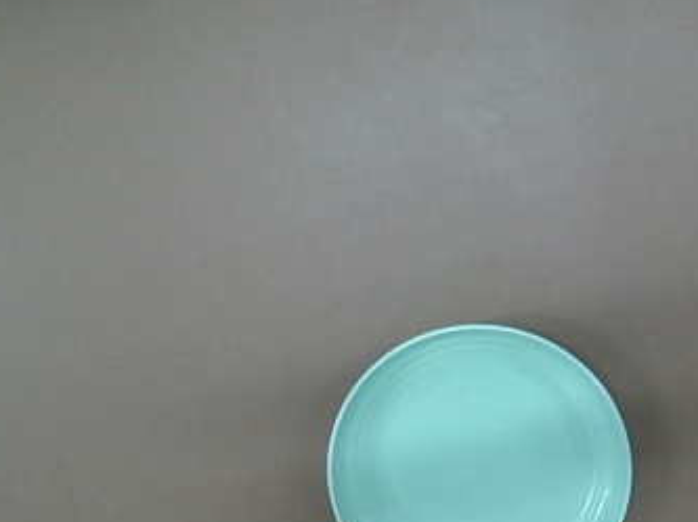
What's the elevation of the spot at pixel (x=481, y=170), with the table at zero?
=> It's 0.0 inches up.
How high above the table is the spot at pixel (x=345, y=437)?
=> Its height is 0.6 inches.
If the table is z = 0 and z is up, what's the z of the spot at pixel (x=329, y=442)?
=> Its height is 1.0 inches.
